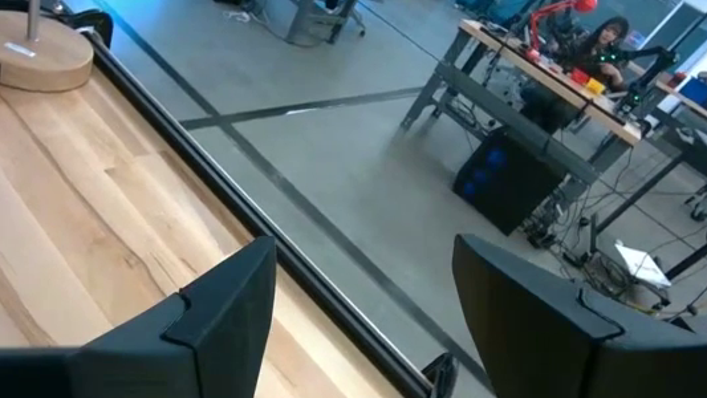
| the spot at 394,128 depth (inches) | 122.5 |
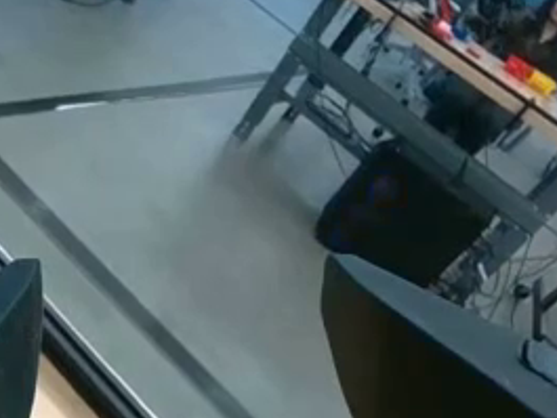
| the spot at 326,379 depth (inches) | 87.5 |
